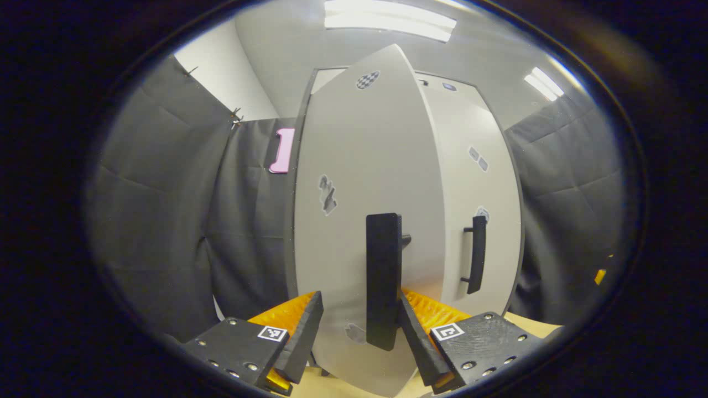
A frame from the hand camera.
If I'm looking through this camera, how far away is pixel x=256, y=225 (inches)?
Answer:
32.8 inches.
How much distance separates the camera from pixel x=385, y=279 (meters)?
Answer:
0.117 meters.
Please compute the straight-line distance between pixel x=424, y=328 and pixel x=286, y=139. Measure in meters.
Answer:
1.198 meters.
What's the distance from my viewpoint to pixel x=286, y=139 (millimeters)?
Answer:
1025 millimeters.
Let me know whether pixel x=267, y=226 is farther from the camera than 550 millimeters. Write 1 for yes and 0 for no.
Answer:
1
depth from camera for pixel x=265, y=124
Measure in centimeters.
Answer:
104.9 centimeters.
